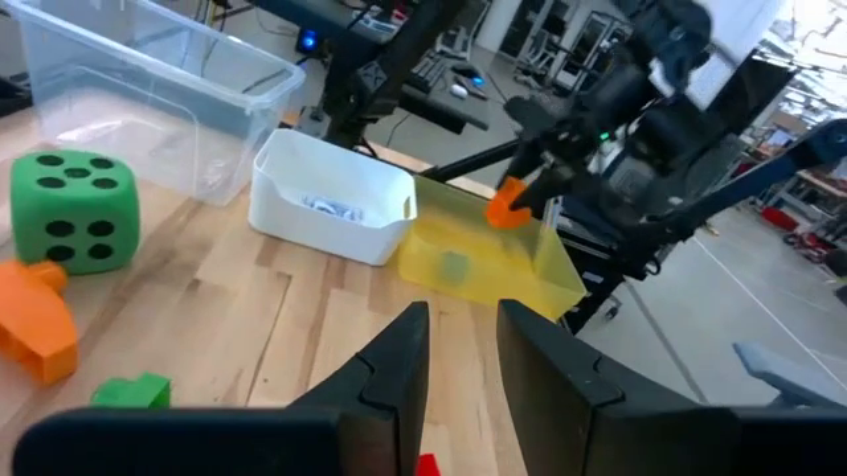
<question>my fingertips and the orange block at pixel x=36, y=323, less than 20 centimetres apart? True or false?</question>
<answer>false</answer>
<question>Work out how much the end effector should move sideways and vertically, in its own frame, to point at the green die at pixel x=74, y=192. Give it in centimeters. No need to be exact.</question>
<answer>In the gripper's frame, pointing the fingers straight at the green die at pixel x=74, y=192 calls for a shift of 28 centimetres left and 2 centimetres down.</answer>
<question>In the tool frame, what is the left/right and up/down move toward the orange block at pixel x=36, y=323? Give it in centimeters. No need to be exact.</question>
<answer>The alignment correction needed for the orange block at pixel x=36, y=323 in the end effector's frame is 28 centimetres left and 9 centimetres down.</answer>
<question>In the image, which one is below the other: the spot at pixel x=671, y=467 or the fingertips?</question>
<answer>The spot at pixel x=671, y=467 appears below the fingertips in the image.</answer>
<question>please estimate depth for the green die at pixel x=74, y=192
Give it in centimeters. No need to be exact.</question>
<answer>I'd say 33 centimetres.</answer>
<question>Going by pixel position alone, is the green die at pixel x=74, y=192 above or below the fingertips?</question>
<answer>In the photo, the green die at pixel x=74, y=192 is above the fingertips.</answer>
